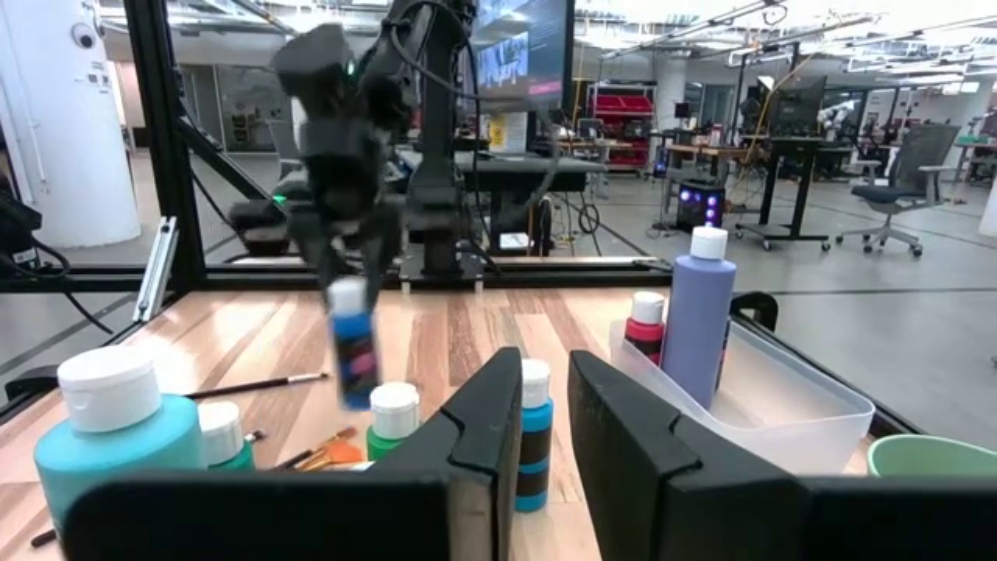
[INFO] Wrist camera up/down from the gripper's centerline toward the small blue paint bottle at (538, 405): Down
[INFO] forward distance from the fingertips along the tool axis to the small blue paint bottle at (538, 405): 178 millimetres
